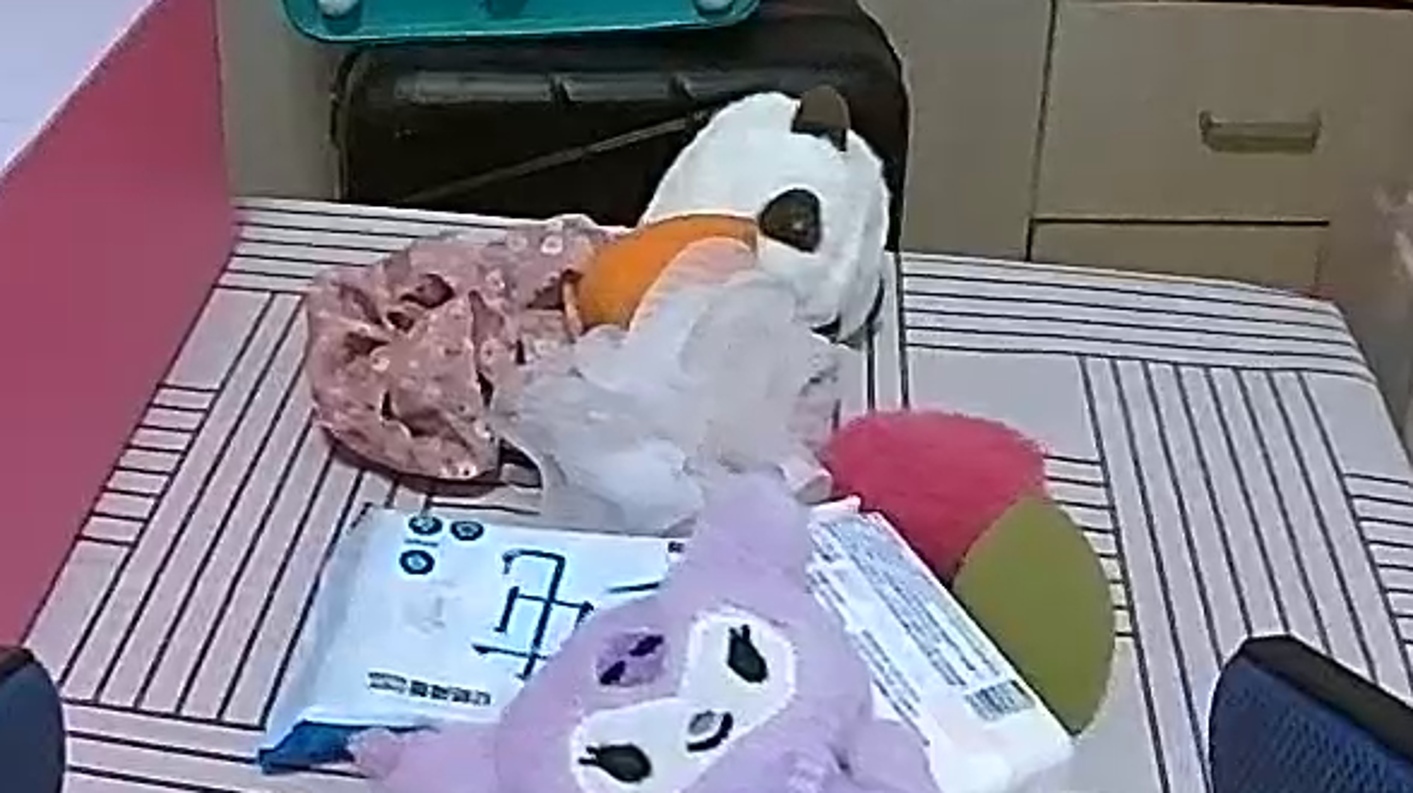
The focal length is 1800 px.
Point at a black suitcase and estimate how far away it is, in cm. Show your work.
Location: (611, 94)
Edge pixels: (330, 148), (904, 70)
Size in pixels = √((904 - 330)² + (148 - 70)²) = 579 px
Real size ≈ 35.9 cm
Depth = focal length × real size / size in pixels = 1800 × 35.9 / 579 = 111.6 cm
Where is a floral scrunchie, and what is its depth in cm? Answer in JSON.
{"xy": [419, 347], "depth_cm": 46.7}
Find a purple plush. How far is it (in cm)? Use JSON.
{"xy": [707, 767], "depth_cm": 32.8}
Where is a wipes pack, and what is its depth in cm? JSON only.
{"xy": [455, 611], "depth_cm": 39.7}
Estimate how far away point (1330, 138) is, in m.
1.346
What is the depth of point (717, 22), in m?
1.096
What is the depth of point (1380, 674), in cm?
41.1
